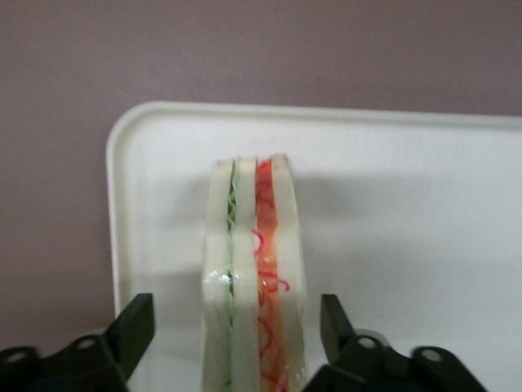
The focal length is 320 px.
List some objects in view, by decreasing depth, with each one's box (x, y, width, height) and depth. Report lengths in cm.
- white tray: [107, 102, 415, 290]; 22.4 cm
- wrapped sandwich: [201, 154, 106, 238]; 12.9 cm

